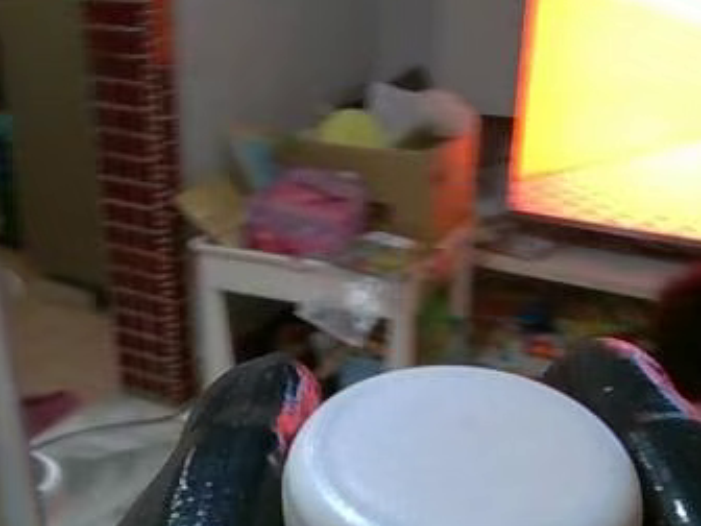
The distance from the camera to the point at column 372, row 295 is 61.3 inches.
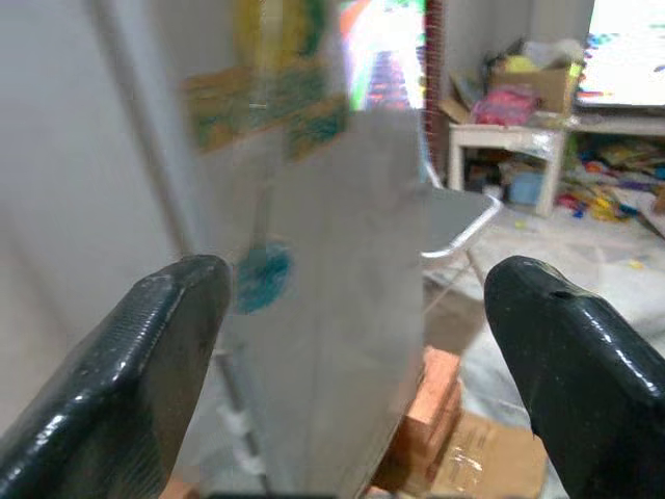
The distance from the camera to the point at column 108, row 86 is 10.9 inches.
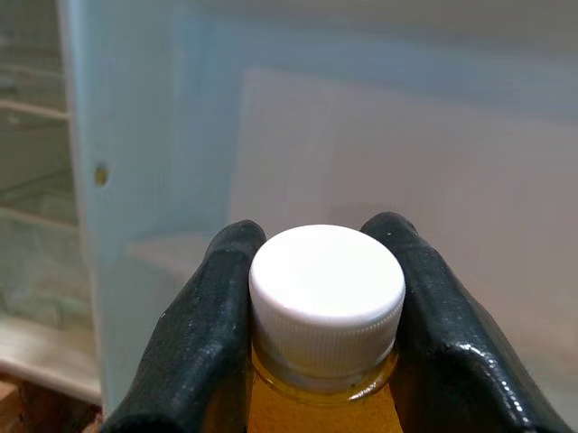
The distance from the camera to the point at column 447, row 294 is 2.4 inches.
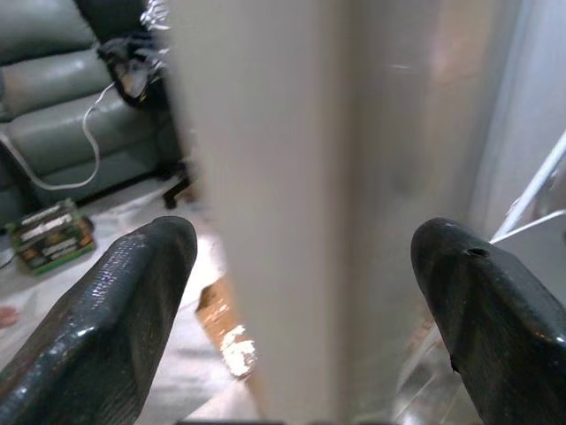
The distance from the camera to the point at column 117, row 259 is 2.7 inches.
